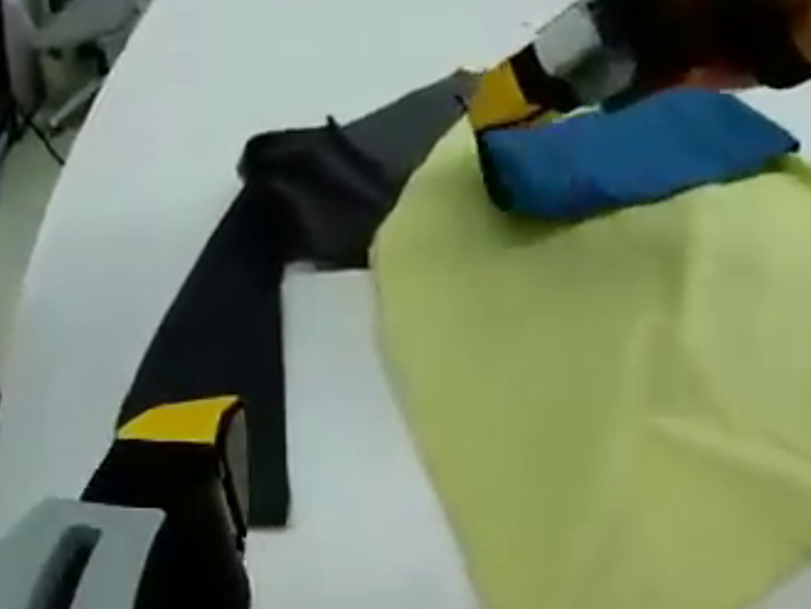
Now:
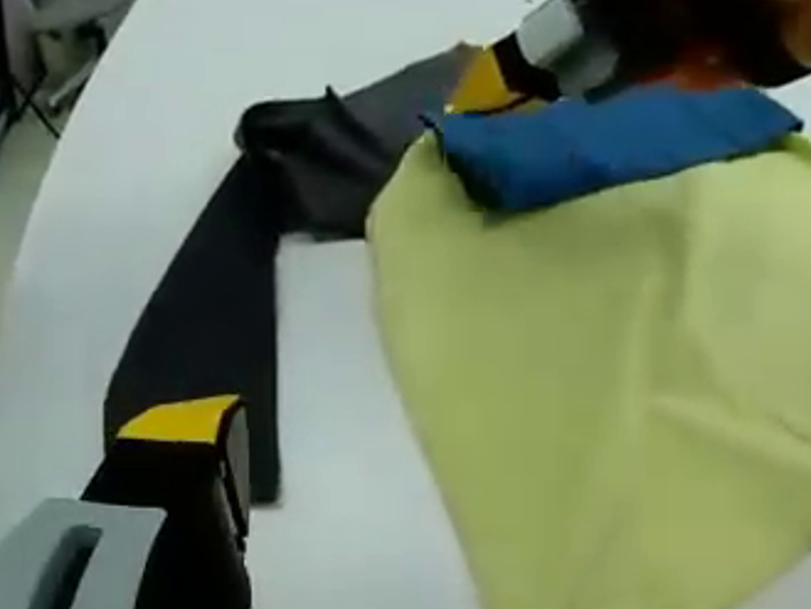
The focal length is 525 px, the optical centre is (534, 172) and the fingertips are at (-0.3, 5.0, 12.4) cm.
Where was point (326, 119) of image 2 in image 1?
[328, 148]
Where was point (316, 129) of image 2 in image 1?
[319, 158]
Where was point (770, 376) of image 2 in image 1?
[766, 393]
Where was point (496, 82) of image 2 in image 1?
[514, 95]
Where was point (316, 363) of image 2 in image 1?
[322, 389]
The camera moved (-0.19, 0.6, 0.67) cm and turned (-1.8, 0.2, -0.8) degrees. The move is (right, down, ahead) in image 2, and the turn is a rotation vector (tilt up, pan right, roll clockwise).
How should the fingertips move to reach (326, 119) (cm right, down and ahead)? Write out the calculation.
Same point in image 1: (328, 148)
Lens distortion: small
Corrected for the turn = (328, 148) rotated by (1.8, -0.2, 0.8) degrees = (326, 128)
Shift in y = 128 − 119 = 9 px, too small to triangulate
Depth ≈ 33.8 cm
Right of the camera ≈ -14.2 cm
Down from the camera ≈ -3.6 cm
Offset = (right, down, depth) − fingertips = (-14.2, -3.6, 33.8) − (-0.3, 5.0, 12.4) = (-13.9, -8.6, 21.4) cm
Would closing now pinch that exact spot? no
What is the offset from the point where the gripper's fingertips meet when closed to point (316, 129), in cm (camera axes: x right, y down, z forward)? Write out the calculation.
Same point in image 1: (319, 158)
Lens distortion: small
Corrected for the turn = (319, 158) rotated by (1.8, -0.2, 0.8) degrees = (317, 138)
Shift in y = 138 − 129 = 9 px, too small to triangulate
Depth ≈ 32.2 cm
Right of the camera ≈ -14.3 cm
Down from the camera ≈ -2.8 cm
Offset = (right, down, depth) − fingertips = (-14.3, -2.8, 32.2) − (-0.3, 5.0, 12.4) = (-14.0, -7.8, 19.8) cm
Would closing now pinch that exact spot? no
